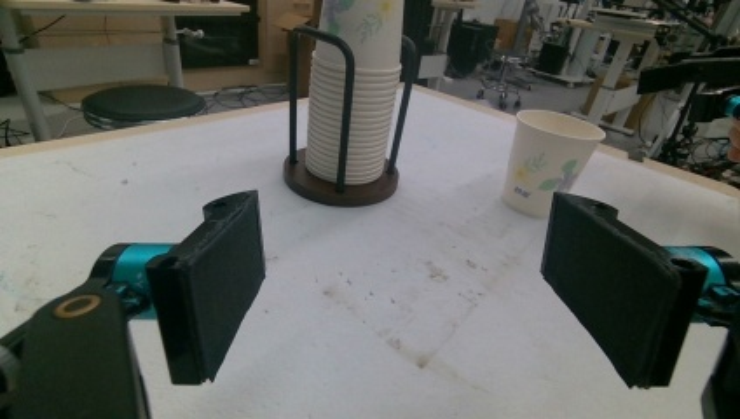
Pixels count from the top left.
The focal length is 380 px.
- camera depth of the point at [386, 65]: 0.288 metres
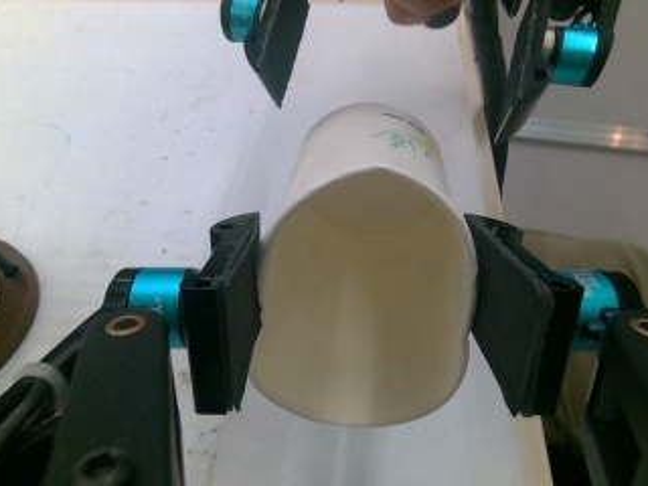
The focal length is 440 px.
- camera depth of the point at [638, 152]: 1.199 metres
